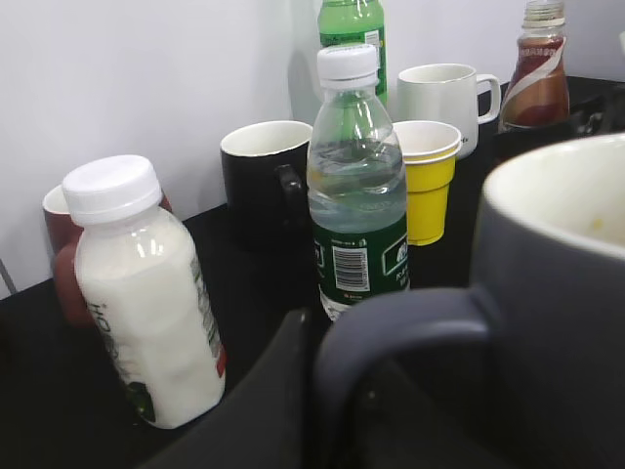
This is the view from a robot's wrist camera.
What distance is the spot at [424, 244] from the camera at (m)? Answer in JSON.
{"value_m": 0.386}

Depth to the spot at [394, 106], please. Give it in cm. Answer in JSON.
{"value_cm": 59.3}

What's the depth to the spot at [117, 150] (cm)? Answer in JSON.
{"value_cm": 41.6}

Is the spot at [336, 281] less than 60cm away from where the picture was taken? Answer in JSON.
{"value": true}

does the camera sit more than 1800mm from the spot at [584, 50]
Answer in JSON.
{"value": false}

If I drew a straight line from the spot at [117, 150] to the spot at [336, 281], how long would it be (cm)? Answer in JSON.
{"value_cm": 24.3}

